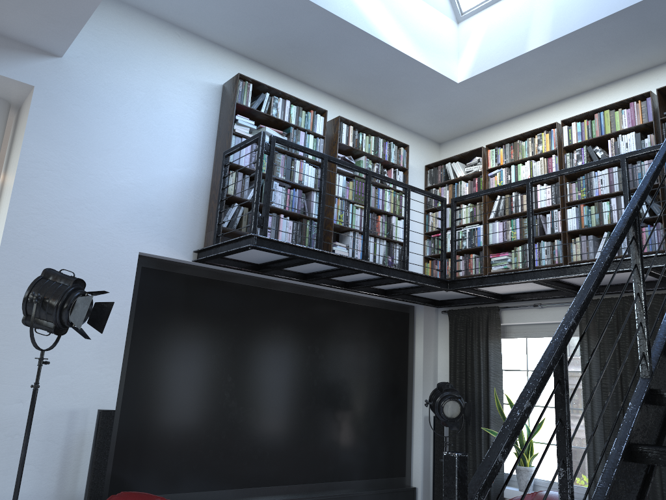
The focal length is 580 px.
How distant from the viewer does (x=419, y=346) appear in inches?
260

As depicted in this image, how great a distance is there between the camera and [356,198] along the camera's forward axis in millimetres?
5894

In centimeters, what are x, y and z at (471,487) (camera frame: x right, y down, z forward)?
(32, 60, 132)

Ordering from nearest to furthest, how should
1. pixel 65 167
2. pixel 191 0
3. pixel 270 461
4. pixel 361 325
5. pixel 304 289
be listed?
pixel 65 167
pixel 191 0
pixel 270 461
pixel 304 289
pixel 361 325

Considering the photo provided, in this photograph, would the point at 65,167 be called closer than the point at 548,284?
Yes

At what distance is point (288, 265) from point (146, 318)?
4.05ft

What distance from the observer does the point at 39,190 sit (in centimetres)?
426

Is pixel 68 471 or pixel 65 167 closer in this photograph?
pixel 68 471

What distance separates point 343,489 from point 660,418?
428 centimetres

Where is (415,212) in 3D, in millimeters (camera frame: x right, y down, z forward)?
(979, -170, 6854)

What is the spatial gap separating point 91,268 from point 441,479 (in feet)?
13.6

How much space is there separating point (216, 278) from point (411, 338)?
255 cm

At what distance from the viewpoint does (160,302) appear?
15.8 ft

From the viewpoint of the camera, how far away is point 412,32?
5.56 metres

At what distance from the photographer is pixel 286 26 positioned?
5.12m

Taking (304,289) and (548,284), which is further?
(304,289)

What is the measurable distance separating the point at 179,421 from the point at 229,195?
1.92 metres

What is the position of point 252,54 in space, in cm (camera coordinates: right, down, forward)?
(-78, -167, 560)

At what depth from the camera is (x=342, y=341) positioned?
235 inches

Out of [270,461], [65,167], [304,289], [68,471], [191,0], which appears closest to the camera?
[68,471]

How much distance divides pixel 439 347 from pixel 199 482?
10.2 ft

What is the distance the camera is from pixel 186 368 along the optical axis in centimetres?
486

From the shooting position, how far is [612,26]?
4.86 m
